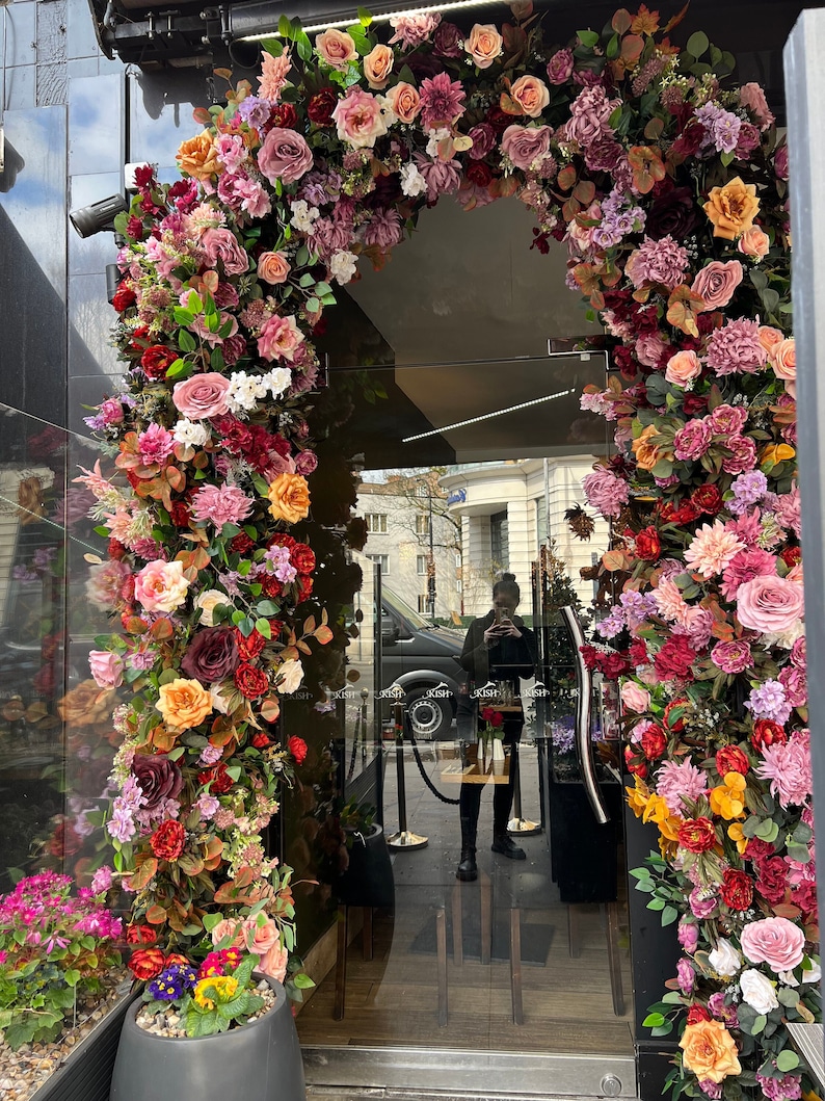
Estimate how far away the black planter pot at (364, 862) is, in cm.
333.8
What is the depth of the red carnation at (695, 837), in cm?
201.4
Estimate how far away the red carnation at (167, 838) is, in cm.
208.0
